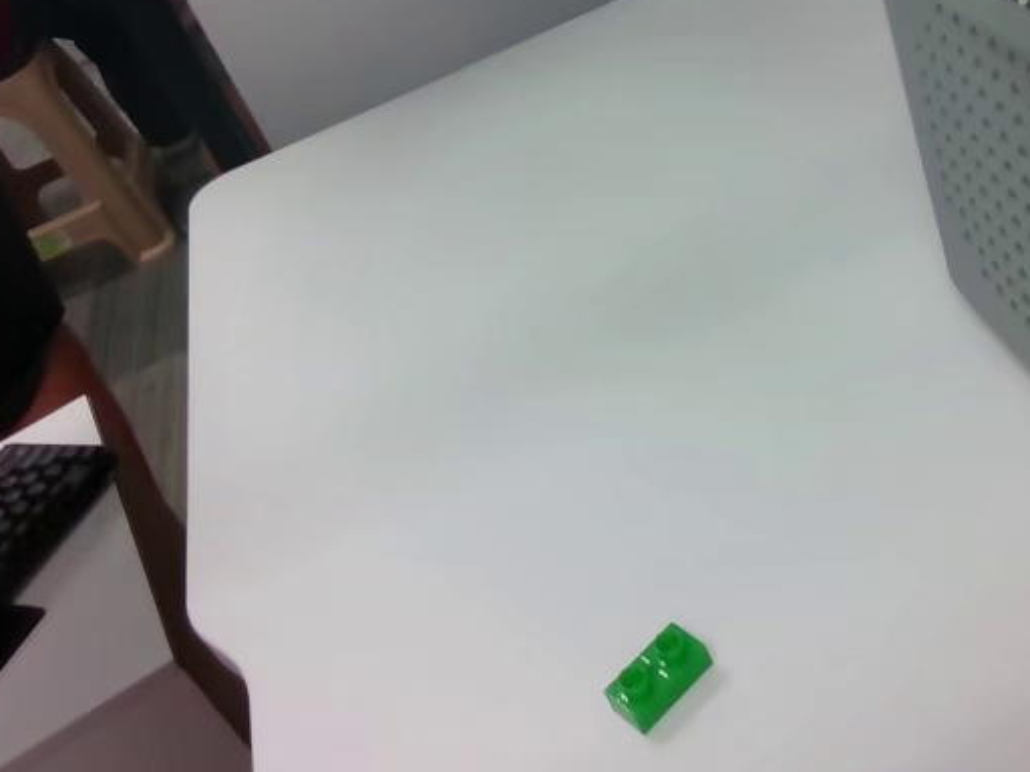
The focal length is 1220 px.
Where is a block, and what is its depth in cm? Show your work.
Position in the image: (660, 676)
Opposite edges: (621, 716), (696, 637)
Apparent span = √((696 - 621)² + (716 - 637)²) = 109 px
Physical span ≈ 3.4 cm
Depth = focal length × physical span / apparent span = 1220 × 3.4 / 109 = 38.1 cm
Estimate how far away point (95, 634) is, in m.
0.781
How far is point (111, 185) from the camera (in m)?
2.271
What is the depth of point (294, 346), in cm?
60.3
